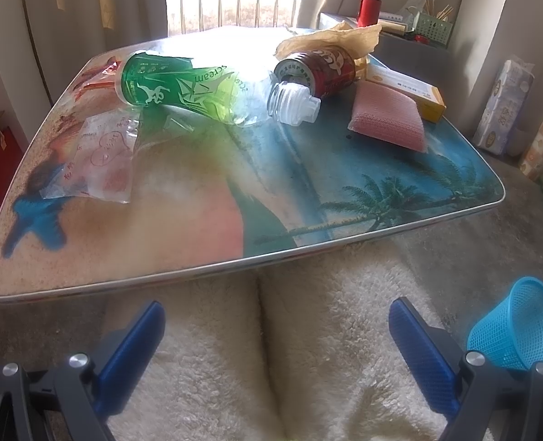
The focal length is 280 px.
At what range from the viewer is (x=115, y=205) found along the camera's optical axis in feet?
0.712

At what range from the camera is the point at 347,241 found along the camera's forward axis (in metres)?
0.205

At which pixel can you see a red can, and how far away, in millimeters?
(317, 70), 269 millimeters

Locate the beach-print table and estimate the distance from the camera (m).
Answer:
(194, 218), 0.211 m

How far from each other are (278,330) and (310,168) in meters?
0.144

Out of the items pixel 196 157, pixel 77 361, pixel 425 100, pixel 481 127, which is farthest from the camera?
pixel 481 127

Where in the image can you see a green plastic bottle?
(194, 88)

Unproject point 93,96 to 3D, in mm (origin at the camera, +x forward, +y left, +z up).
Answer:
(358, 291, 203)

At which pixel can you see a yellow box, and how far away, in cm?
(409, 90), 31.1 cm

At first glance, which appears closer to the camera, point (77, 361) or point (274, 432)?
point (77, 361)

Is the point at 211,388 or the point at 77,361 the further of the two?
the point at 211,388

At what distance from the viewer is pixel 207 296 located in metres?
0.211

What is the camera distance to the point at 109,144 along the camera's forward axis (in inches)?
9.09

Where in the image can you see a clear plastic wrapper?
[103, 158]

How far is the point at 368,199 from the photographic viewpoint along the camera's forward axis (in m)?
0.231

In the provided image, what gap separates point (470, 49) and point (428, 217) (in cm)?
139.2

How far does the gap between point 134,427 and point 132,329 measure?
0.405 ft

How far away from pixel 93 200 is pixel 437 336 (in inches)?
10.55

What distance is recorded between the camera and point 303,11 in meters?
1.106

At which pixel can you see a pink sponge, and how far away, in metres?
(388, 115), 0.262 metres

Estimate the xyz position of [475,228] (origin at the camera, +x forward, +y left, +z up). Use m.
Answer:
(0.824, -0.742, -0.025)

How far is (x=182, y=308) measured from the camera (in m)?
0.197

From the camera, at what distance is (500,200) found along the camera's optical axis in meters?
0.240
